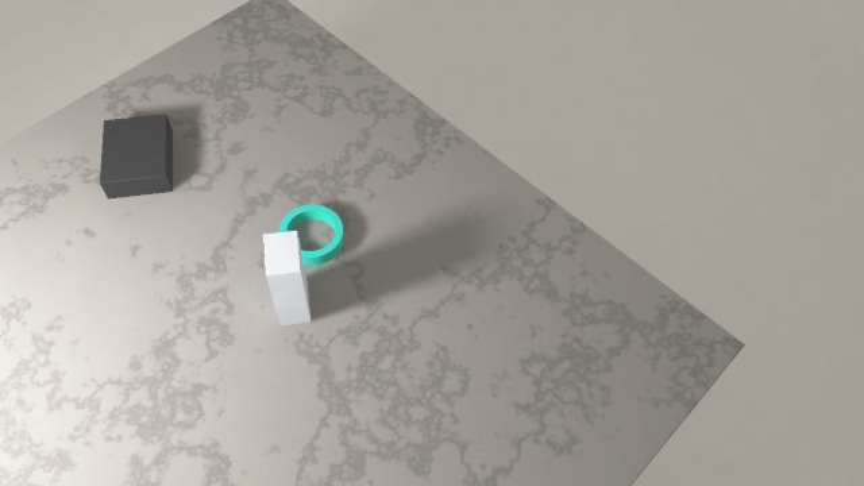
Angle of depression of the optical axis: 57°
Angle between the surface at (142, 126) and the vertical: 90°
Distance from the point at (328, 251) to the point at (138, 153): 36 cm
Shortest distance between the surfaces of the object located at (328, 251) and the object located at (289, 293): 3 cm
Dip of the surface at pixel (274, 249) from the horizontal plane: 0°
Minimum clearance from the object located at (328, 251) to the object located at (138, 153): 20 cm
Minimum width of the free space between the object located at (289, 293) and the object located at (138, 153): 26 cm
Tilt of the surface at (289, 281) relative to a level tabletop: 90°
